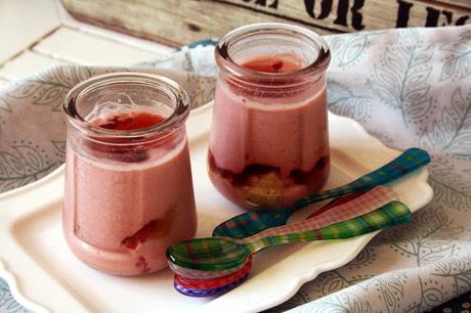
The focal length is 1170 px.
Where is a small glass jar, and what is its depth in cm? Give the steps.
Position in the image: (126, 171)
Edge pixels: (126, 273), (128, 73)
Span in pixels = √((128 − 126)² + (273 − 73)²) = 200 px
Real span ≈ 10.1 cm
Depth = focal length × real span ÷ span in pixels = 1170 × 10.1 ÷ 200 = 59.1 cm
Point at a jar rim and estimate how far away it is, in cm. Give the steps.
Position in the image: (125, 79)
Edge pixels: (62, 105), (188, 101)
Span in pixels = √((188 − 62)² + (105 − 101)²) = 126 px
Real span ≈ 6.3 cm
Depth = focal length × real span ÷ span in pixels = 1170 × 6.3 ÷ 126 = 58.5 cm
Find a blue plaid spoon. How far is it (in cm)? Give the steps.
Position in the image: (354, 186)
Edge pixels: (213, 235), (428, 155)
Span in pixels = √((428 − 213)² + (235 − 155)²) = 229 px
Real span ≈ 12.7 cm
Depth = focal length × real span ÷ span in pixels = 1170 × 12.7 ÷ 229 = 64.9 cm
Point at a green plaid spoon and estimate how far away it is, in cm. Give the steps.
Position in the image: (245, 251)
Edge pixels: (169, 261), (411, 214)
Span in pixels = √((411 − 169)² + (261 − 214)²) = 247 px
Real span ≈ 12.7 cm
Depth = focal length × real span ÷ span in pixels = 1170 × 12.7 ÷ 247 = 60.2 cm
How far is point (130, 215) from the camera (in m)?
0.579
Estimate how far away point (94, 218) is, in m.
0.585
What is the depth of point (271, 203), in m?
0.637
